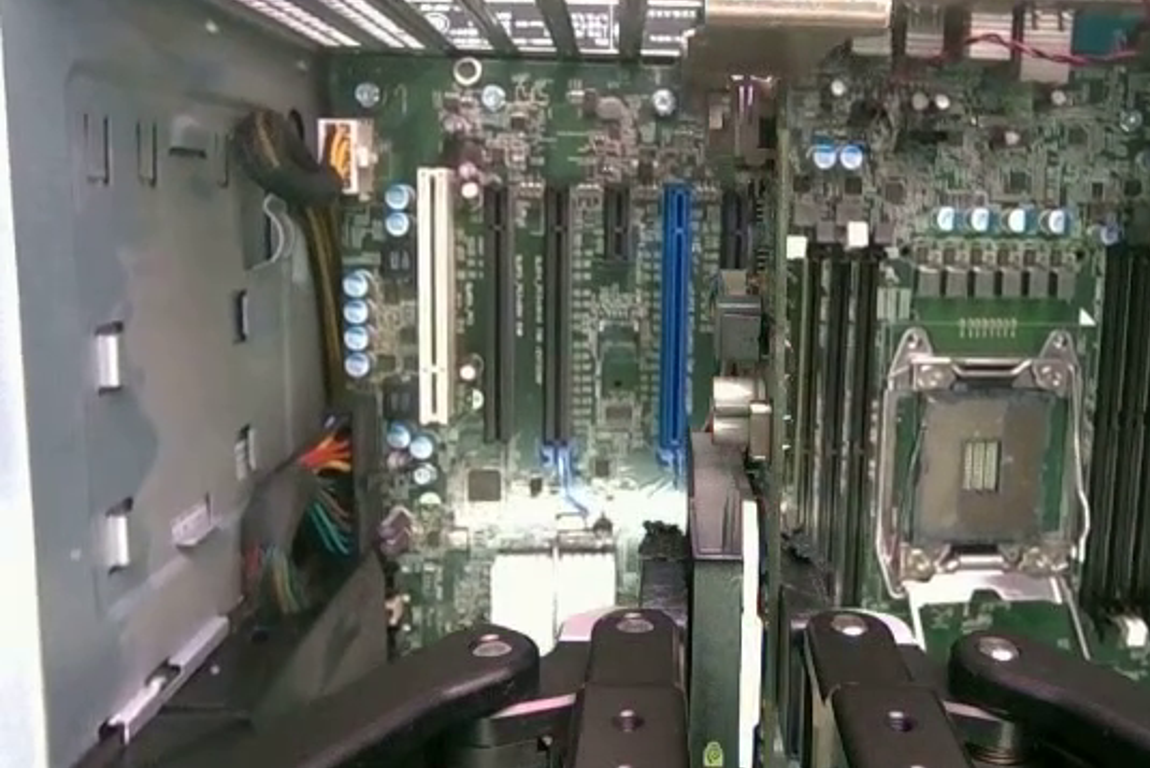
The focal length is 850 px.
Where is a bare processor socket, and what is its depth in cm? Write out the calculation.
Position in the image: (981, 459)
Edges: (979, 356), (979, 564)
Span in pixels = 564 - 356 = 208 px
True span ≈ 7.9 cm
Distance from the camera = focal length × true span / span in pixels = 850 × 7.9 / 208 = 32.3 cm
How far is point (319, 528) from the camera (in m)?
0.263
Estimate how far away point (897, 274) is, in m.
0.306
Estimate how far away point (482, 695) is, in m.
0.091
